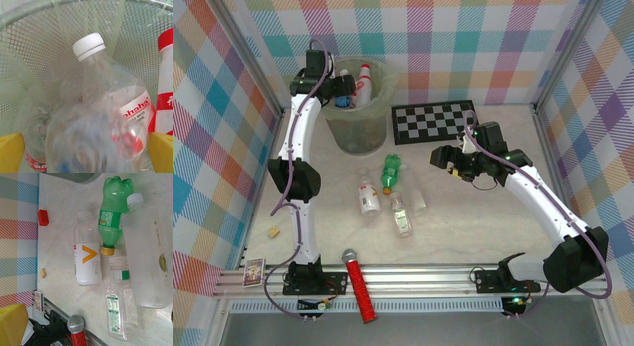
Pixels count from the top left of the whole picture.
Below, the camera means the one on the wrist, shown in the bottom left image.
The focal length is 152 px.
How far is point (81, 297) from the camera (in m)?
0.473
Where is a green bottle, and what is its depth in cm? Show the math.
Pixel: (112, 211)
Endpoints: (108, 253), (119, 177)
Size in pixels = √((119 − 108)² + (253 − 177)²) = 77 px
True size ≈ 15.5 cm
Depth = focal length × true size ÷ size in pixels = 152 × 15.5 ÷ 77 = 30.6 cm
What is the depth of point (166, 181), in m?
0.273
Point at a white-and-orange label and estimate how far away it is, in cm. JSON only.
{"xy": [87, 261], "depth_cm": 35.5}
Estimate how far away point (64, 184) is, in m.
0.526
